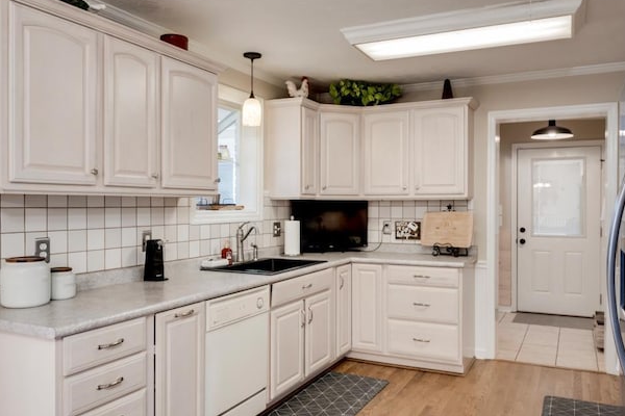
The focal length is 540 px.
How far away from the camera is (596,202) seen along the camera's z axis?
6.02 m

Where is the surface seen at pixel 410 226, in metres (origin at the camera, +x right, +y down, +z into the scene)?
(0.87, 0.16, 4.75)

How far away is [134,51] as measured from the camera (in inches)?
104

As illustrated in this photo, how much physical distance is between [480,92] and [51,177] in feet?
11.4

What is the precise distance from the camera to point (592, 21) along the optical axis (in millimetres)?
3090

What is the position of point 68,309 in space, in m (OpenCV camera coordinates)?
(-1.02, 0.42, 2.25)

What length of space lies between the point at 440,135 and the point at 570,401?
2.14m

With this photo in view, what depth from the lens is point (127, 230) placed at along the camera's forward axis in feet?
9.95

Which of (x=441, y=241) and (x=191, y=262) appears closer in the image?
(x=191, y=262)

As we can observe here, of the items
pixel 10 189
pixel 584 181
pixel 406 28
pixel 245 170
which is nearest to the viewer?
pixel 10 189

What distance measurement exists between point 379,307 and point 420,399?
855 millimetres

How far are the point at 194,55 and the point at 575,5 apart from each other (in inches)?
78.5

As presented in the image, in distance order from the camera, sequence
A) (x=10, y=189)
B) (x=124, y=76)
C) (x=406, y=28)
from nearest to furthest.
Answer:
(x=10, y=189)
(x=124, y=76)
(x=406, y=28)

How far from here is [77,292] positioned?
2.65 metres

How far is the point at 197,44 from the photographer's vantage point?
356 cm

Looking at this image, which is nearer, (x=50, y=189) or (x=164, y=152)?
(x=50, y=189)

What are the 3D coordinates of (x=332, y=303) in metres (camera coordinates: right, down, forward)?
(0.15, 0.72, 4.08)

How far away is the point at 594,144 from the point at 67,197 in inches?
217

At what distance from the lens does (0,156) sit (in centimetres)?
208

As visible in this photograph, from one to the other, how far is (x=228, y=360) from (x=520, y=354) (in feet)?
9.56

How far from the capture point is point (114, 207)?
9.66 ft

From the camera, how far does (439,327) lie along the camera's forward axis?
13.4ft

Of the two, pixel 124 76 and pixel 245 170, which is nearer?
pixel 124 76
